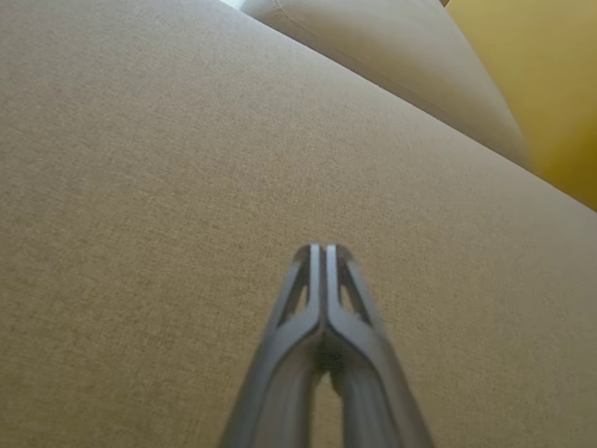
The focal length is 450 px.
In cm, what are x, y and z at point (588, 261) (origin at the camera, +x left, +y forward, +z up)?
(-28.7, 42.8, -3.7)

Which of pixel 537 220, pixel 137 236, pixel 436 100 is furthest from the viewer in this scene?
pixel 436 100

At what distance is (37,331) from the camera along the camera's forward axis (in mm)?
174

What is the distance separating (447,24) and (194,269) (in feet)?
3.628

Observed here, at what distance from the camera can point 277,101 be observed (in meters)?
0.343

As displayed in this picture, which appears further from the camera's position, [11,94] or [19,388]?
[11,94]

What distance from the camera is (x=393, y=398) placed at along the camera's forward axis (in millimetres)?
67

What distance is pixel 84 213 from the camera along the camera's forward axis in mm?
207

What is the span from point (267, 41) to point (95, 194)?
277 mm

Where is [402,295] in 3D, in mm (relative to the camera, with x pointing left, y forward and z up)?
(-62, 269, -43)

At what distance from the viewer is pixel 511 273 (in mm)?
339

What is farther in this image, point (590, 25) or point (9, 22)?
point (590, 25)

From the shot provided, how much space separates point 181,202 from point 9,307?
0.293ft

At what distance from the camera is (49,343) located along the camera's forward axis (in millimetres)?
174

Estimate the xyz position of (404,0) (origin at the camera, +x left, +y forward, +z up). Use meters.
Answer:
(-0.241, 0.963, 0.509)

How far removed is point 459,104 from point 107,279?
26.78 inches

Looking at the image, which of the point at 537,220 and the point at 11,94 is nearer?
the point at 11,94

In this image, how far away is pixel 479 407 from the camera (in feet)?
0.820

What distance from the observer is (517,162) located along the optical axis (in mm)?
794

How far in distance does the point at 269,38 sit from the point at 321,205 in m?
0.235

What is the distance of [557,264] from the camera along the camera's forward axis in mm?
386

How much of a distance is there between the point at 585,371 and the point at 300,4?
0.601m

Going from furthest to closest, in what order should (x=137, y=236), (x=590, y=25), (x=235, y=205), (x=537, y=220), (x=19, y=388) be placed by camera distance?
(x=590, y=25) → (x=537, y=220) → (x=235, y=205) → (x=137, y=236) → (x=19, y=388)
